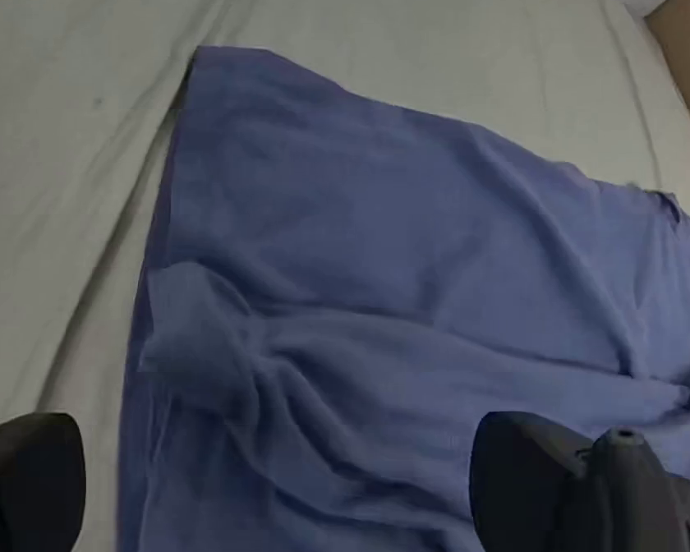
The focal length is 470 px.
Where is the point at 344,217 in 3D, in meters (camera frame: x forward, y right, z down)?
(0.228, 0.000, -0.029)

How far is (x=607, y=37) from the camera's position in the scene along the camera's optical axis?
1.985 ft

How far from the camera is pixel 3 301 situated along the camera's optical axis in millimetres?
147

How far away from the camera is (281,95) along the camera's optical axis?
0.231m

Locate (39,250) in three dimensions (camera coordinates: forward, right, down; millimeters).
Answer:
(160, -121, -7)

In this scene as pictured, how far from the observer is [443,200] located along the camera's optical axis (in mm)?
264

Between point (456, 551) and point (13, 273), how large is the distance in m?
0.228

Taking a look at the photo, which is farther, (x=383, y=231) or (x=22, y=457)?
(x=383, y=231)

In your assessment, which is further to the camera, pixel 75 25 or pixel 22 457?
pixel 75 25

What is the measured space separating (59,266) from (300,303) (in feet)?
0.338

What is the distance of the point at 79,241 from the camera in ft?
0.555

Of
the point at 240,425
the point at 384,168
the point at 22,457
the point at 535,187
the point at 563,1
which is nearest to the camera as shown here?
the point at 22,457

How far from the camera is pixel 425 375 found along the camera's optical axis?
21.9cm

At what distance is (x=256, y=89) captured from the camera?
0.739 feet

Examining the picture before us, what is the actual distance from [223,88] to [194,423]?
0.161 metres

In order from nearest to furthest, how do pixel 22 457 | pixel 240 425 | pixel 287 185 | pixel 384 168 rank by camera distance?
pixel 22 457
pixel 240 425
pixel 287 185
pixel 384 168

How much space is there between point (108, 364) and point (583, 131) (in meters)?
0.448

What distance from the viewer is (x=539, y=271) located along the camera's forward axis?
28.6 cm

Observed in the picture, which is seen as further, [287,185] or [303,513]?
[287,185]

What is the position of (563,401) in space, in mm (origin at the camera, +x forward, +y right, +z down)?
(264, 134, 78)

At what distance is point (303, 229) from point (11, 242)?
0.424ft

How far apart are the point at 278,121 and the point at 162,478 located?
0.571 feet

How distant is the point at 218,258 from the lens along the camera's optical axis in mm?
191
